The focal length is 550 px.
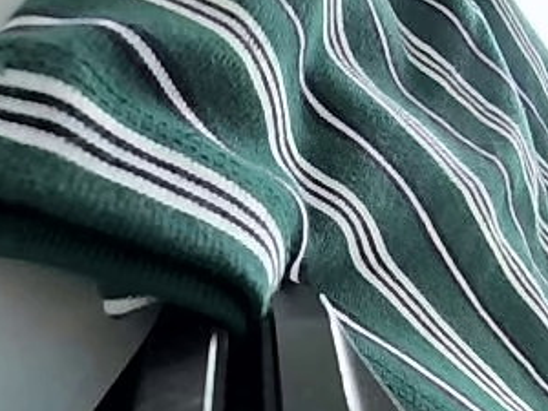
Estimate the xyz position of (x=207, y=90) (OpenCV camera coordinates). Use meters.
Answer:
(-0.011, -0.018, 0.089)

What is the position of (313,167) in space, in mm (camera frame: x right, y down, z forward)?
(8, -8, 115)

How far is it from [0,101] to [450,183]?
0.106 metres

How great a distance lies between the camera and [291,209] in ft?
0.310

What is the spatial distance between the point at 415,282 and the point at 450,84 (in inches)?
3.04

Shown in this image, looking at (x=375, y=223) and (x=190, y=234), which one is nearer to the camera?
(x=190, y=234)

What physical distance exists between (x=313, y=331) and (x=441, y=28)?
0.136m

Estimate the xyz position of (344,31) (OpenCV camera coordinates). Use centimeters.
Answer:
(1.7, -4.1, 13.7)

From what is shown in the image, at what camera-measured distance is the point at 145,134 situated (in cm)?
7.5

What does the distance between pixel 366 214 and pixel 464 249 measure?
35mm

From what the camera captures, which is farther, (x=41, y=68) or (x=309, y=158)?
(x=309, y=158)

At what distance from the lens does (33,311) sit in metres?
0.080

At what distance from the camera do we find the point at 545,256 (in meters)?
0.189

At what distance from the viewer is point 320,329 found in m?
0.072

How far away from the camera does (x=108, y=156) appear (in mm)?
71

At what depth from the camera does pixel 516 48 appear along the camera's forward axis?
0.238 m

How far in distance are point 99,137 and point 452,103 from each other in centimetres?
12.8

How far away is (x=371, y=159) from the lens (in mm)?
126

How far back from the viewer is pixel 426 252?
5.07 inches

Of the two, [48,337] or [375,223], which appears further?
[375,223]

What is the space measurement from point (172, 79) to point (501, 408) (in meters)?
0.103
